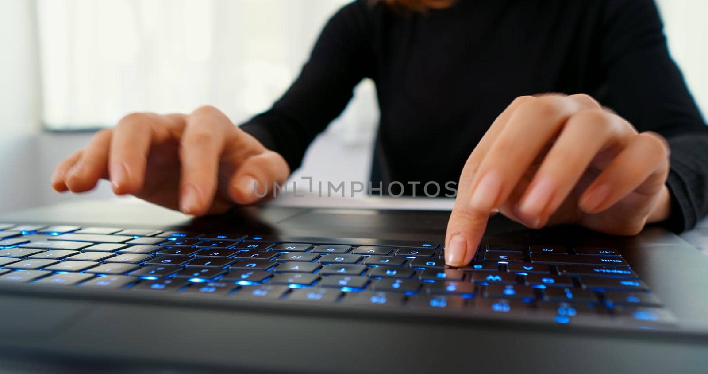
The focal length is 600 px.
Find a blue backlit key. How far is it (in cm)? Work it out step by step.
Position in the image: (375, 298)
Opposite edges: (344, 298), (403, 299)
Size in pixels = √((403 − 344)² + (299 − 298)²) = 59 px
Physical size ≈ 1.8 cm
Depth = focal length × physical size ÷ size in pixels = 600 × 1.8 ÷ 59 = 18.3 cm
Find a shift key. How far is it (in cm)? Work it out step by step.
Position in the image: (577, 260)
Opposite edges: (531, 258), (629, 264)
Size in pixels = √((629 − 531)² + (264 − 258)²) = 98 px
Physical size ≈ 3.6 cm
Depth = focal length × physical size ÷ size in pixels = 600 × 3.6 ÷ 98 = 22.0 cm
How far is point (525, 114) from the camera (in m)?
0.233
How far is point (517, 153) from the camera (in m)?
0.227
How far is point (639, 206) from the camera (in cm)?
27.1
